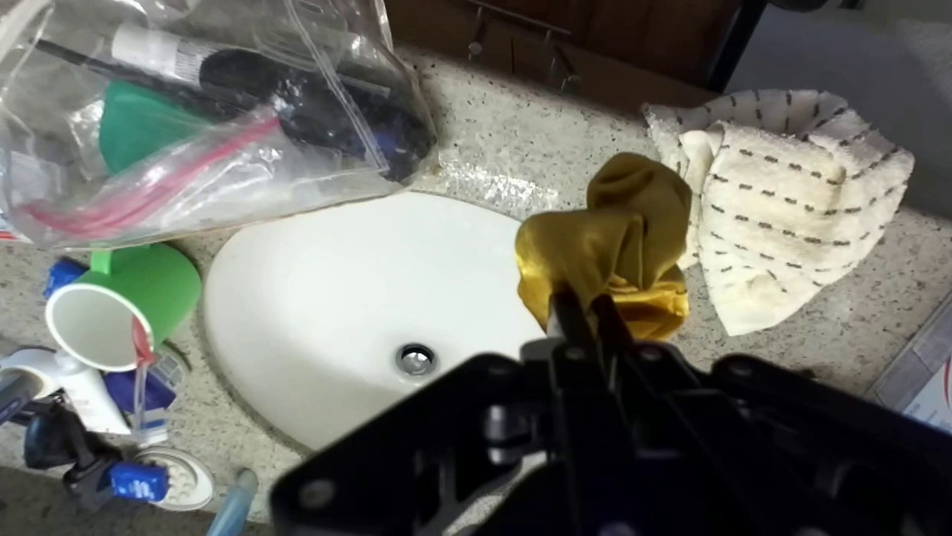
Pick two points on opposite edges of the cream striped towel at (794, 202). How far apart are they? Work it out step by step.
Real size ≈ 16.0 cm
Opposite edges: (765, 89), (818, 292)
Size in the image = √((818 - 765)² + (292 - 89)²) = 210 px
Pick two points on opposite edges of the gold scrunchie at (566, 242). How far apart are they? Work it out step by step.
Real size ≈ 5.1 cm
Opposite edges: (515, 244), (685, 247)
Size in the image = √((685 - 515)² + (247 - 244)²) = 170 px
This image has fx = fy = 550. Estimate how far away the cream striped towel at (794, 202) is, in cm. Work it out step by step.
Depth = focal length · real size / size in the image = 550 · 16.0 / 210 = 41.9 cm
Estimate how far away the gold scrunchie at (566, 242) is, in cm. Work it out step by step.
Depth = focal length · real size / size in the image = 550 · 5.1 / 170 = 16.5 cm
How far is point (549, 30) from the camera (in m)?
1.079
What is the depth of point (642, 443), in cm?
11.6
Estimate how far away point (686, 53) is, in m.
1.132
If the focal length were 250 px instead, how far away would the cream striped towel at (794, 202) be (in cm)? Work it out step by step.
Depth = focal length · real size / size in the image = 250 · 16.0 / 210 = 19.0 cm
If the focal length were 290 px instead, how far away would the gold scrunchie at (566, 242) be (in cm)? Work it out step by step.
Depth = focal length · real size / size in the image = 290 · 5.1 / 170 = 8.7 cm
